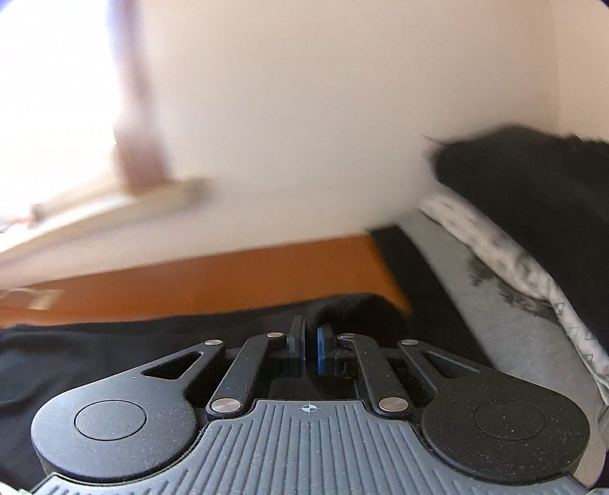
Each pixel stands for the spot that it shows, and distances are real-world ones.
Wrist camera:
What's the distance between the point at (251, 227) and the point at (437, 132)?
Roughly 26.3 centimetres

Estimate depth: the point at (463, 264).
Roughly 21.7 centimetres

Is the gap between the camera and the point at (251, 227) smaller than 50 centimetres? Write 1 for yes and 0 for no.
1

